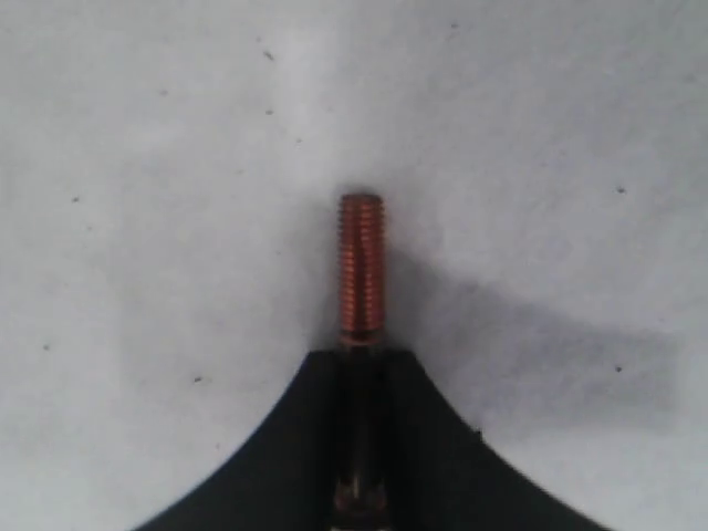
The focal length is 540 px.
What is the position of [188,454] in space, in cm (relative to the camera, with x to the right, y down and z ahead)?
(-3.9, 5.0, 13.1)

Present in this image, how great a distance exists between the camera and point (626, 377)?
115 millimetres

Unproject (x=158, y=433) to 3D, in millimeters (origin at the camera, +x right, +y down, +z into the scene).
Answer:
(-46, 45, 130)

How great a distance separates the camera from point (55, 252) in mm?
121

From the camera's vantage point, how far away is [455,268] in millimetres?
113

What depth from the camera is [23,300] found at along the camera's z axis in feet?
0.409

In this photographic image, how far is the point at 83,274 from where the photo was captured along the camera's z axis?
0.122 metres

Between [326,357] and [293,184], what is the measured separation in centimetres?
3.6

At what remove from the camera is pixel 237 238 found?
116mm

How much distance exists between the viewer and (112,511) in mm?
137

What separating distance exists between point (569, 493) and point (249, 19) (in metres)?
0.121

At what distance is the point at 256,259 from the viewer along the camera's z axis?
0.117 m

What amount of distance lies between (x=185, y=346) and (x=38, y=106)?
0.059 metres

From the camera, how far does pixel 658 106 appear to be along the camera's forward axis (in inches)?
3.99

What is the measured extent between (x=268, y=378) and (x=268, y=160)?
0.161 feet

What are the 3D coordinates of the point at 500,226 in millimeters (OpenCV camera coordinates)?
(29, -3, 110)
